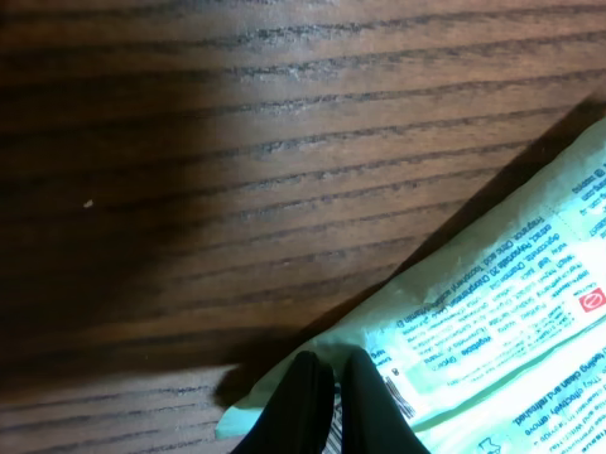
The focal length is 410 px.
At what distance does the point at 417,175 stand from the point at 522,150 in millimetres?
31

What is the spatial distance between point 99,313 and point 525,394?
0.097 metres

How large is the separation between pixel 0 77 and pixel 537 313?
4.43 inches

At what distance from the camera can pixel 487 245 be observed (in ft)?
0.294

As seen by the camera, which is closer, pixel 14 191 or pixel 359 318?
pixel 14 191

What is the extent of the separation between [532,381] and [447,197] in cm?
4.8

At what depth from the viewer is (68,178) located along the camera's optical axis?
0.253 ft

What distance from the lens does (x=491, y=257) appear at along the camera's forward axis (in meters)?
0.088

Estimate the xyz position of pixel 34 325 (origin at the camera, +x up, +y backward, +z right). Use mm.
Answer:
(-20, -83, -53)

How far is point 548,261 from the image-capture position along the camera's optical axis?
0.086 meters

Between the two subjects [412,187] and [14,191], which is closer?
[14,191]

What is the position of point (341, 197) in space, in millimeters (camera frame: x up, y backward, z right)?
(7, -93, 9)

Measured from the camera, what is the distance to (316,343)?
0.095 m

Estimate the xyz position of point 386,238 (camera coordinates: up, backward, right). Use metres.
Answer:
(-0.003, -0.099, 0.021)

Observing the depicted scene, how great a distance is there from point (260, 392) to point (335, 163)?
0.189ft

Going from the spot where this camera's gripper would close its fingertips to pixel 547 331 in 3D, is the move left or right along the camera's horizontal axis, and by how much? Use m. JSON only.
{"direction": "right", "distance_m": 0.051}

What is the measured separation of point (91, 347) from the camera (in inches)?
3.43

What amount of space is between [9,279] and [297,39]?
0.072 meters

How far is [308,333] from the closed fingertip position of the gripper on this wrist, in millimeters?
10

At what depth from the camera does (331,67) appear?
0.084 metres

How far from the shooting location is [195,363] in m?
0.095

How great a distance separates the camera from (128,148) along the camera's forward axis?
7.8 centimetres

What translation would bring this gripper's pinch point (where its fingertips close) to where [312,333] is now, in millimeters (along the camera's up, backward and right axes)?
(8, -7, -1)
